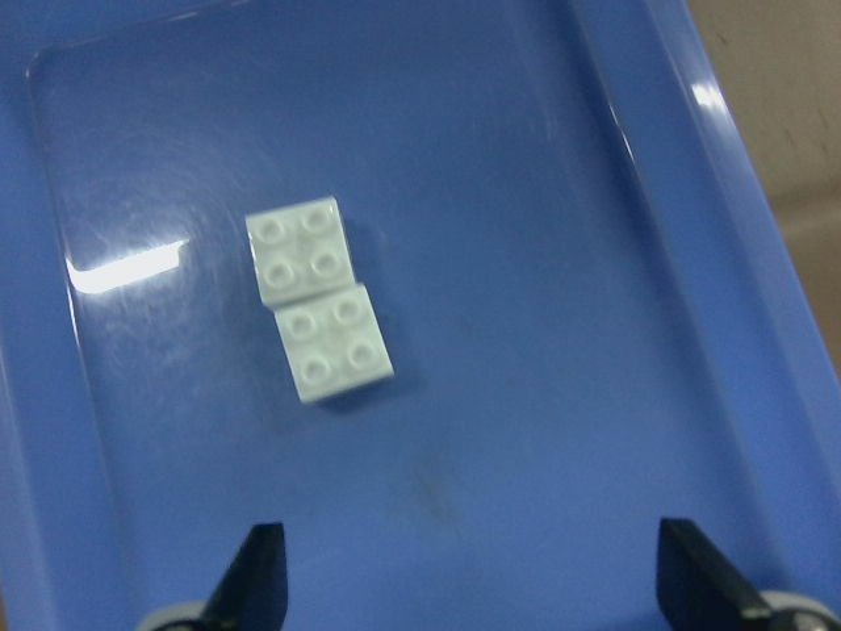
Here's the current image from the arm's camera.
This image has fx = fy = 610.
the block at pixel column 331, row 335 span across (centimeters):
3.2
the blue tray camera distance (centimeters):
22.5
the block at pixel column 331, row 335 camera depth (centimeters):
20.7
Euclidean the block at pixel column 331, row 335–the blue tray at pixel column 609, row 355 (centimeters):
10.1
